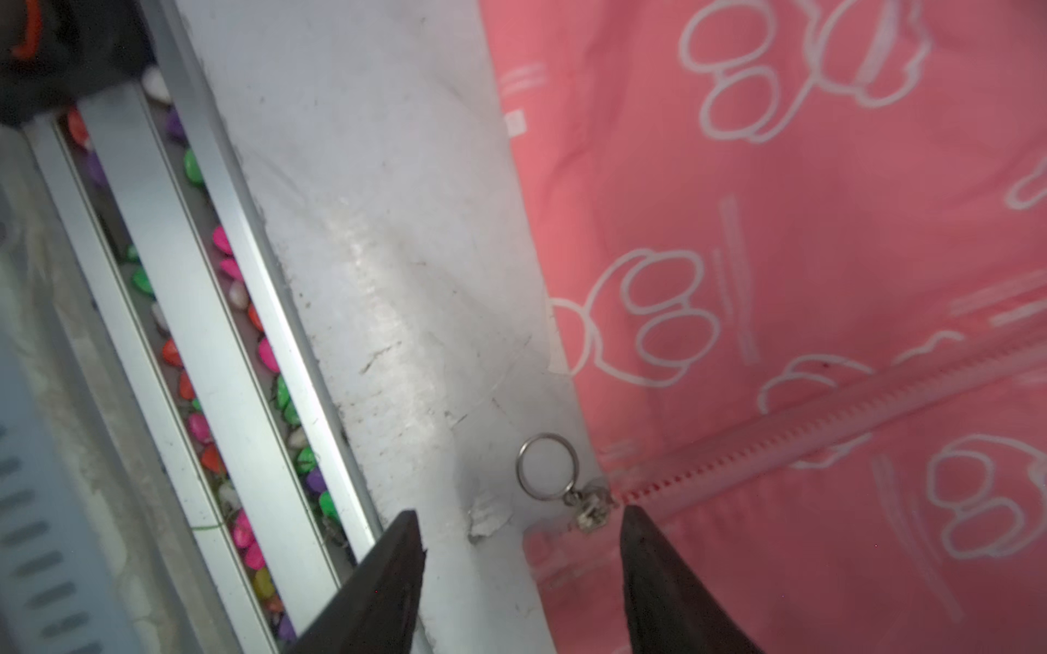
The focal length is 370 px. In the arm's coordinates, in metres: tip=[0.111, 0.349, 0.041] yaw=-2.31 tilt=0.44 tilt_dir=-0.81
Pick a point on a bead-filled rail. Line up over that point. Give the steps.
Bead-filled rail: at (227, 317)
Going straight down, the gripper lands at: (517, 480)
Offset right in the image ≈ -0.092 m
Offset up in the image ≈ 0.051 m
Image right, in the arm's axes = (cos(yaw), sin(yaw)) = (cos(-2.31), sin(-2.31)) = (-0.674, -0.739)
Image up, in the arm's axes = (-sin(yaw), cos(yaw)) = (0.739, -0.674)
Move = offset right × image right + offset up × image up = -0.092 × (-0.674, -0.739) + 0.051 × (0.739, -0.674) = (0.100, 0.034) m
Goal = tip + move = (0.111, 0.349) + (0.100, 0.034) = (0.211, 0.383) m
Length of the move = √(0.100² + 0.034²) = 0.106 m
Already lined up (within 0.02 m)? 0.106 ≥ 0.02, so no
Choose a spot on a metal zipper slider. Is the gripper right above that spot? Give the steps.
Metal zipper slider: at (591, 509)
Going straight down, the gripper lands at: (517, 480)
Offset right in the image ≈ 0.026 m
Offset up in the image ≈ -0.009 m
Image right, in the arm's axes = (cos(yaw), sin(yaw)) = (cos(-2.31), sin(-2.31)) = (-0.674, -0.739)
Image up, in the arm's axes = (-sin(yaw), cos(yaw)) = (0.739, -0.674)
Move = offset right × image right + offset up × image up = 0.026 × (-0.674, -0.739) + (-0.009) × (0.739, -0.674) = (-0.024, -0.013) m
Goal = tip + move = (0.111, 0.349) + (-0.024, -0.013) = (0.087, 0.336) m
Length of the move = √((-0.024)² + (-0.013)²) = 0.027 m
Lined up (within 0.02 m)? 0.027 ≥ 0.02, so no
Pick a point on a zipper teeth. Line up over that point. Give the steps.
Zipper teeth: at (822, 418)
Going straight down, the gripper lands at: (517, 480)
Offset right in the image ≈ 0.101 m
Offset up in the image ≈ 0.021 m
Image right, in the arm's axes = (cos(yaw), sin(yaw)) = (cos(-2.31), sin(-2.31)) = (-0.674, -0.739)
Image up, in the arm's axes = (-sin(yaw), cos(yaw)) = (0.739, -0.674)
Move = offset right × image right + offset up × image up = 0.101 × (-0.674, -0.739) + 0.021 × (0.739, -0.674) = (-0.053, -0.089) m
Goal = tip + move = (0.111, 0.349) + (-0.053, -0.089) = (0.058, 0.260) m
Length of the move = √((-0.053)² + (-0.089)²) = 0.104 m
Already lined up (within 0.02 m)? 0.104 ≥ 0.02, so no
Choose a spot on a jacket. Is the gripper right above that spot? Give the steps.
Jacket: at (792, 254)
Going straight down, the gripper lands at: (517, 480)
Offset right in the image ≈ 0.087 m
Offset up in the image ≈ 0.071 m
Image right, in the arm's axes = (cos(yaw), sin(yaw)) = (cos(-2.31), sin(-2.31)) = (-0.674, -0.739)
Image up, in the arm's axes = (-sin(yaw), cos(yaw)) = (0.739, -0.674)
Move = offset right × image right + offset up × image up = 0.087 × (-0.674, -0.739) + 0.071 × (0.739, -0.674) = (-0.006, -0.112) m
Goal = tip + move = (0.111, 0.349) + (-0.006, -0.112) = (0.105, 0.237) m
Length of the move = √((-0.006)² + (-0.112)²) = 0.112 m
Lined up (within 0.02 m)? 0.112 ≥ 0.02, so no
